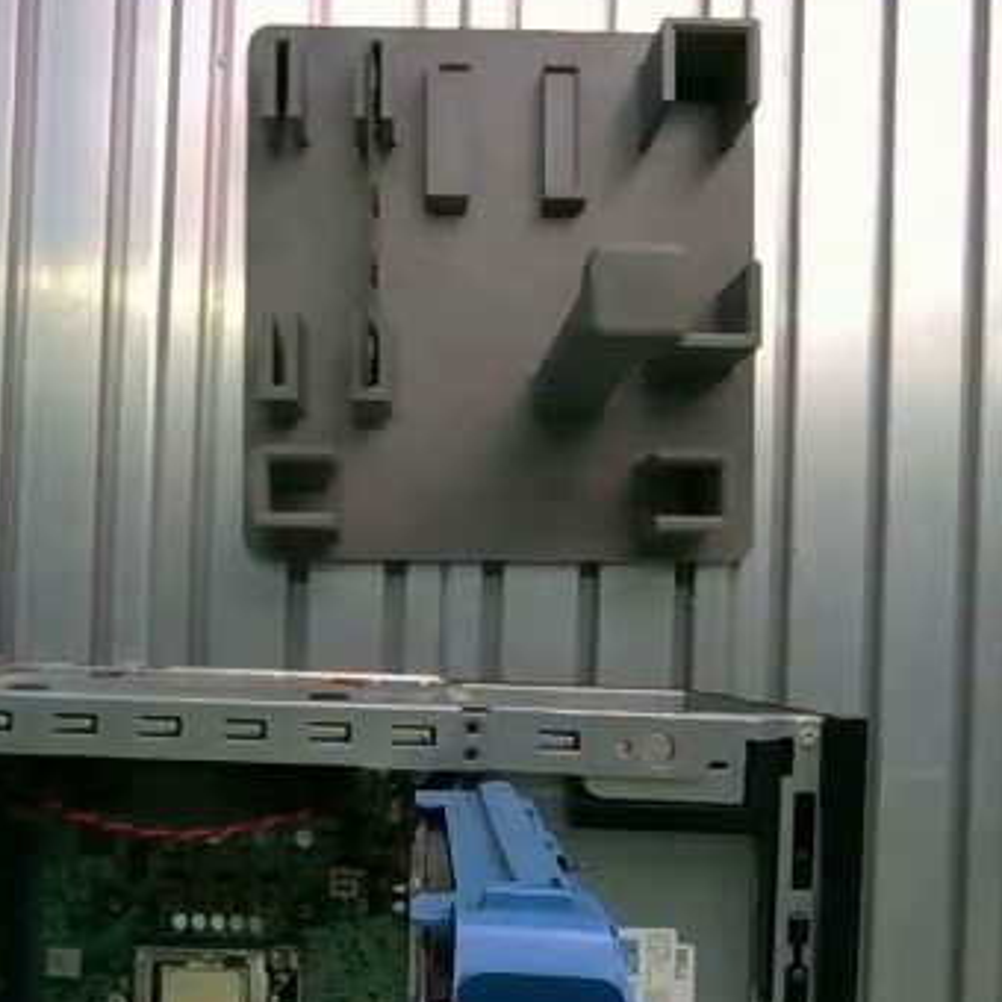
### Could you tell me the width of the grey plastic stand at (508, 278) in millimetres?
I'd say 200 mm.

### In this picture, how far from the camera is the grey plastic stand at (508, 278) in millimetres?
The camera is 472 mm from the grey plastic stand at (508, 278).

